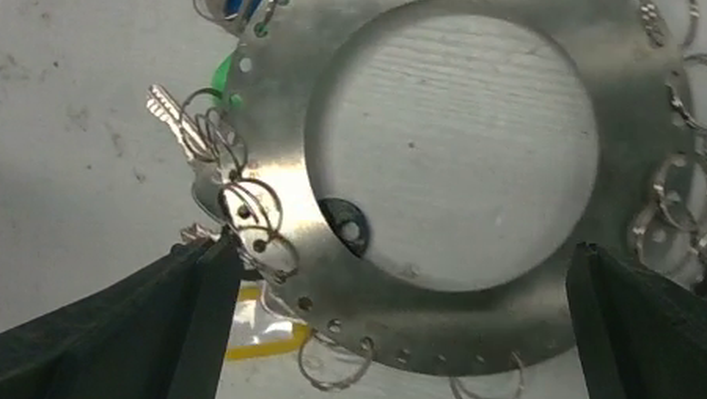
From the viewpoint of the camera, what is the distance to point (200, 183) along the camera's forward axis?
22.8 centimetres

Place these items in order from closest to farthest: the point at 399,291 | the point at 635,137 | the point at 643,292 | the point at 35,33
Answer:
the point at 643,292 < the point at 635,137 < the point at 399,291 < the point at 35,33

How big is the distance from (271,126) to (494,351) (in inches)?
3.83

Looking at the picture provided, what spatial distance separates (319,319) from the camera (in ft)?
0.712

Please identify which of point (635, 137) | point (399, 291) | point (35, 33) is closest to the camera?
point (635, 137)

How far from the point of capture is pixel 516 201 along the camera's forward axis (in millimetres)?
204

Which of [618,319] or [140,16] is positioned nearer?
[618,319]

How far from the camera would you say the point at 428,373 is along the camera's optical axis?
0.690 feet

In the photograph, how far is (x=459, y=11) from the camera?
0.669 feet

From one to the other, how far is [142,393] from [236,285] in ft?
0.190

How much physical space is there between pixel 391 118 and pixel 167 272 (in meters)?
0.107

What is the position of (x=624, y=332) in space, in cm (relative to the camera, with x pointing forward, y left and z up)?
(11.2, -4.6, -2.2)

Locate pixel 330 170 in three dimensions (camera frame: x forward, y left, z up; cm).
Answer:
(21.7, 0.7, 0.9)

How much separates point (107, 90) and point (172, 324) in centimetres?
14.1

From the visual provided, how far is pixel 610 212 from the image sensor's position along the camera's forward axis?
195 mm

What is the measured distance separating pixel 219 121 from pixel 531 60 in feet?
0.328

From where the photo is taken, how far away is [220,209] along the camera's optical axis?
0.736 ft

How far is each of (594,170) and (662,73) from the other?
34mm

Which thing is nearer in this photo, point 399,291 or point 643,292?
point 643,292

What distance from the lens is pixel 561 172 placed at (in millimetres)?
200

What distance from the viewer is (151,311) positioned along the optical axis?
0.108m

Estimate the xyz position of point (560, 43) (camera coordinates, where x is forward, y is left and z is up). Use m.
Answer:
(0.192, -0.060, 0.046)

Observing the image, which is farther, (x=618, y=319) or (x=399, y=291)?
(x=399, y=291)
